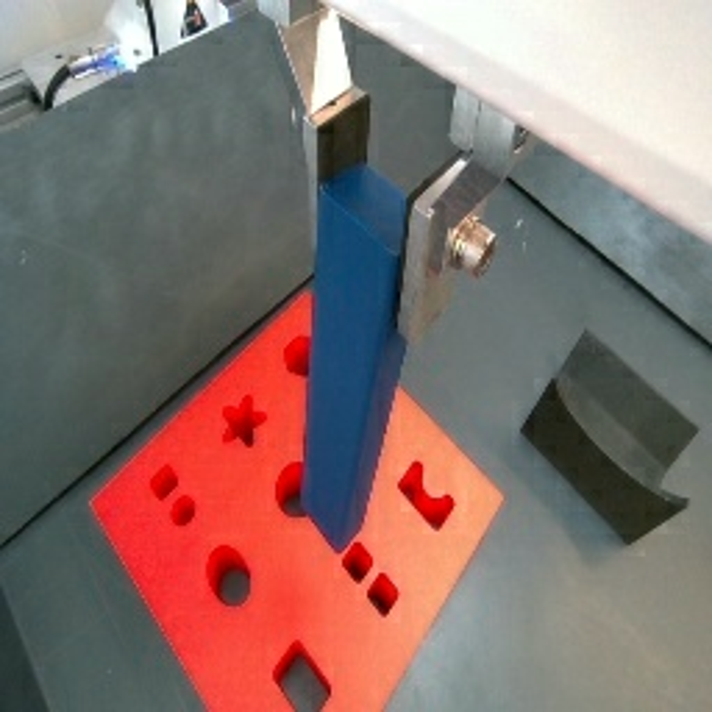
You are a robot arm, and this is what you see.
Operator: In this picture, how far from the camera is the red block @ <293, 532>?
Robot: ~32.7 cm
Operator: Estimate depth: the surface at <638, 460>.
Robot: ~41.9 cm
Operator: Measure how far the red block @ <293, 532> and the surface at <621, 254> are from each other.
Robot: ~46.5 cm
